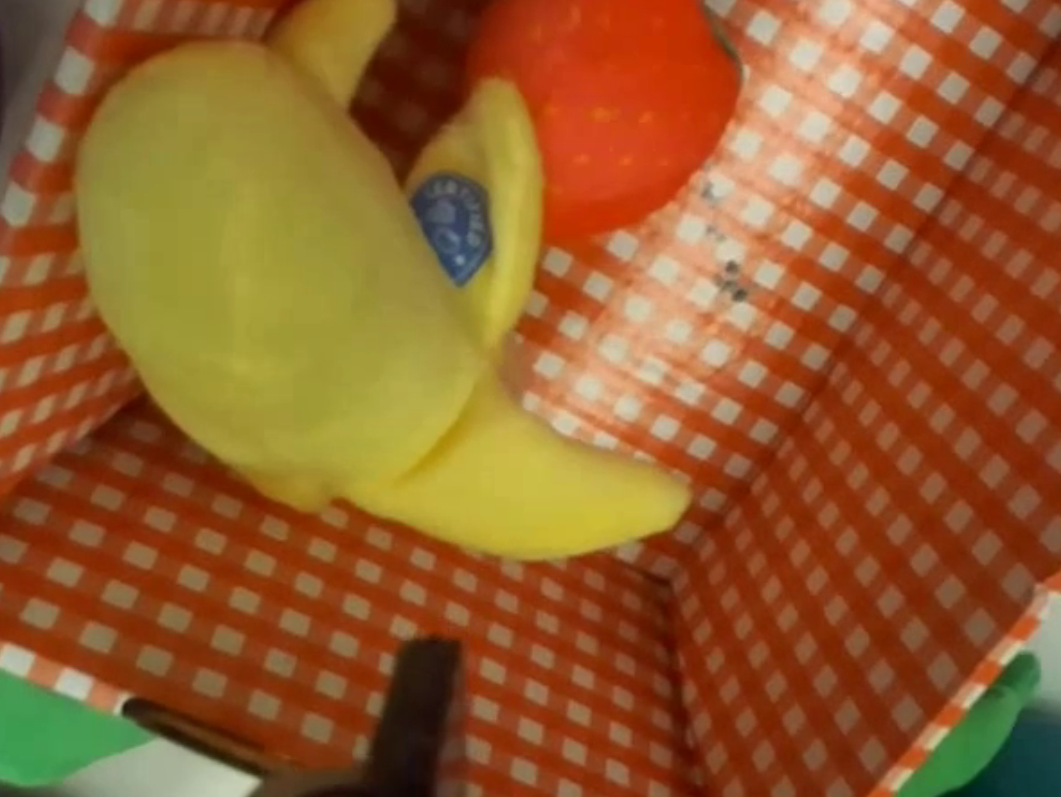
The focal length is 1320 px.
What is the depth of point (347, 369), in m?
0.199
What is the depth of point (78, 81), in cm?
18.1
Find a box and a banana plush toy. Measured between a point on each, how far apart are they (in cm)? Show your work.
Box: at (1051, 180), depth ≈ 26.1 cm
Banana plush toy: at (308, 292), depth ≈ 18.6 cm
Difference in the image plane ≈ 13.7 cm
Depth difference = 26.1 − 18.6 = 7.5 cm
Straight-line distance = √(difference in the image plane² + depth difference²) = √(13.7² + 7.5²) = 15.6 cm
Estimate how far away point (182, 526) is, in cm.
26.2
